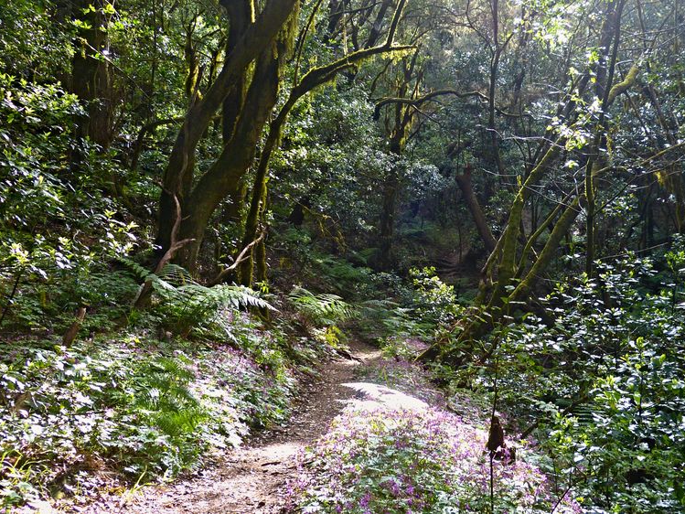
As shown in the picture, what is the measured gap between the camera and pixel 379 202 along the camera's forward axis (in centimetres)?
2326

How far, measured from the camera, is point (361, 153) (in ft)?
58.7

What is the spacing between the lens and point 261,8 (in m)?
11.6

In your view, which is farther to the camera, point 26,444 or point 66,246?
point 66,246

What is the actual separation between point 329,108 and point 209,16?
4961 mm

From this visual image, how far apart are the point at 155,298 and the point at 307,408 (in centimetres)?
274

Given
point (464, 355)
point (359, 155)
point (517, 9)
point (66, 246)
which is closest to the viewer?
point (66, 246)

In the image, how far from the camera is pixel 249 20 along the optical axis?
31.3 feet

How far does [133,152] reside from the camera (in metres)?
12.0

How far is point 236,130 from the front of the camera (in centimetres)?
920

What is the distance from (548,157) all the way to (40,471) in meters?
9.79

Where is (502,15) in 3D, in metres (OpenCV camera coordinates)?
(6.38, -9.63, 21.31)

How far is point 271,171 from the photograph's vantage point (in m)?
13.1

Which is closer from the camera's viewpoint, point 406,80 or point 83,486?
point 83,486

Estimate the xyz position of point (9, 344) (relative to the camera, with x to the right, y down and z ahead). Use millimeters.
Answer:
(-2892, 763, 5023)

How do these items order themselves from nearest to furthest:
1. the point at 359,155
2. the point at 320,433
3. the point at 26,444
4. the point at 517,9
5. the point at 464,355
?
the point at 26,444 < the point at 320,433 < the point at 464,355 < the point at 359,155 < the point at 517,9

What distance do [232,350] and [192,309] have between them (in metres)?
1.13

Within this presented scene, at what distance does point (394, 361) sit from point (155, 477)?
7592 millimetres

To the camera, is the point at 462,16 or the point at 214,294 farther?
the point at 462,16

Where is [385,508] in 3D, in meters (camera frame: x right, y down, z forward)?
(0.31, 1.81, 3.92)

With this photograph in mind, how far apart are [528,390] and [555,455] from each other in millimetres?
2263

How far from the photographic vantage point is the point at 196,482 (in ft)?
16.2

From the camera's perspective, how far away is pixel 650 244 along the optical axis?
1715 cm
